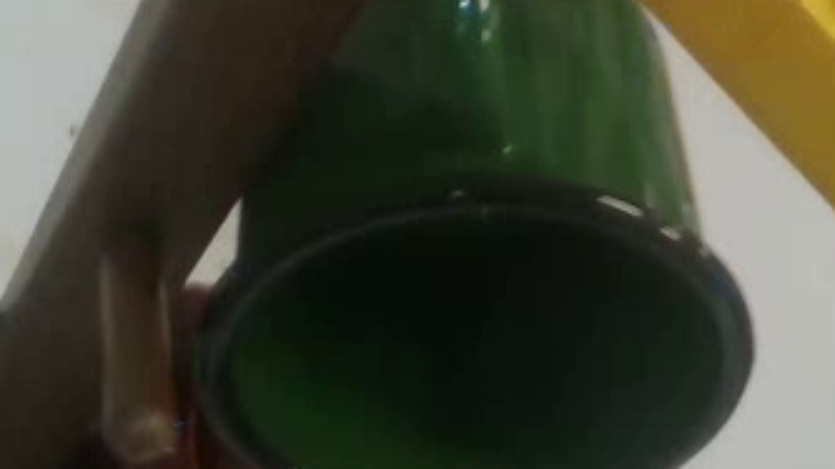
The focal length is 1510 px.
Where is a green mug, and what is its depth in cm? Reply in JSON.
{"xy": [472, 322], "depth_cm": 28.8}
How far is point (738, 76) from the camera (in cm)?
100.1
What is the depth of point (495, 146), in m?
0.220
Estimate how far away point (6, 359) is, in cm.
28.7
